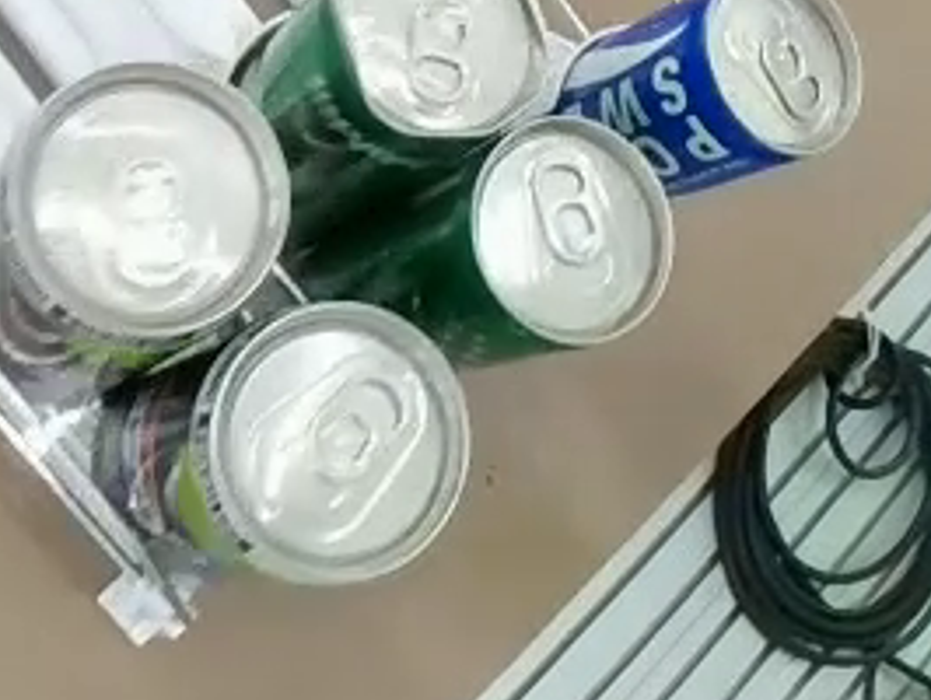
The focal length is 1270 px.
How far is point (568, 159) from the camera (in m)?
0.277
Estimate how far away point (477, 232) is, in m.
0.265
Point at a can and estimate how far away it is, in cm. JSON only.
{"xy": [729, 85], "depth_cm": 29.8}
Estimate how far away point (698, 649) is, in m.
0.640
